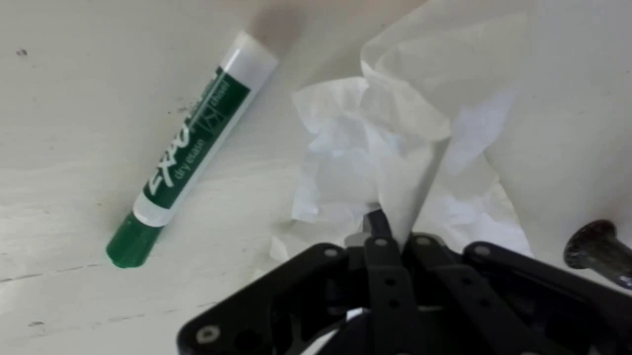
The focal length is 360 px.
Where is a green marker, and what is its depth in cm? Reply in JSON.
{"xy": [249, 63], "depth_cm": 14.4}
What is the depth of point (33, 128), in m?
0.15
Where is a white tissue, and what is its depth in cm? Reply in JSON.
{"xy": [426, 104], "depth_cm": 14.3}
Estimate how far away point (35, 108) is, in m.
0.14
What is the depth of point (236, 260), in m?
0.20
